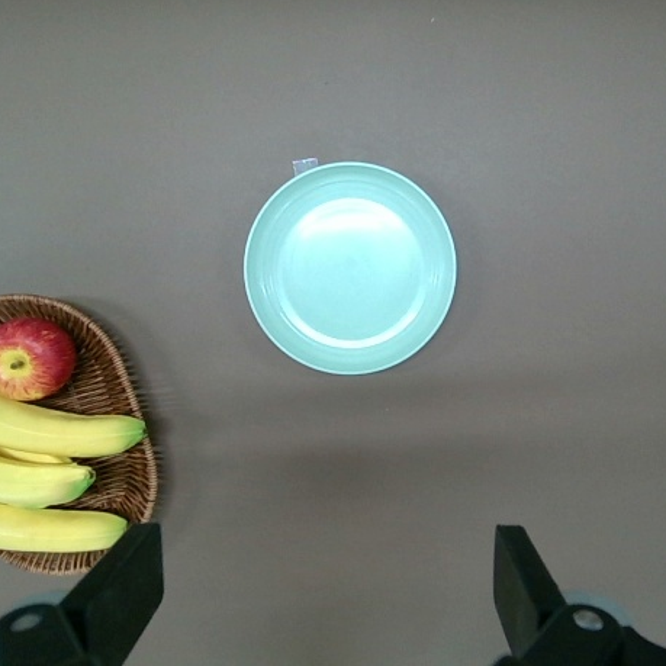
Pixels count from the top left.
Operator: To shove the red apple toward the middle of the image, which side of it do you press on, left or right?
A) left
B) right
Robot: A)
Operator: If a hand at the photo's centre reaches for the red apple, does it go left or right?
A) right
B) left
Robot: B)
